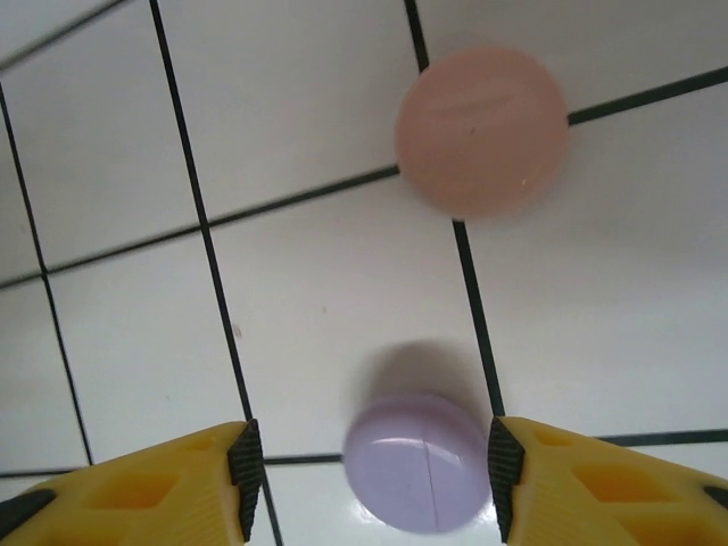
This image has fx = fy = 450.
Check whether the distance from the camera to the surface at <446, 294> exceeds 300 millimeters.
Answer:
no
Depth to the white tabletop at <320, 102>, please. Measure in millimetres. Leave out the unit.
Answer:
161
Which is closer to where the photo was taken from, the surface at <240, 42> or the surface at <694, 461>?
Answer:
surface at <694, 461>
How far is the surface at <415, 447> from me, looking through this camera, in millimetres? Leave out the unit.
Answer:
145
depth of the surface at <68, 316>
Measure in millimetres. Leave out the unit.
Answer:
216
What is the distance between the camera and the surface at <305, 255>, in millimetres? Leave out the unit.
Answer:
169
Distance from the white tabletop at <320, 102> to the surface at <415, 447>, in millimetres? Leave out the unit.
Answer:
123
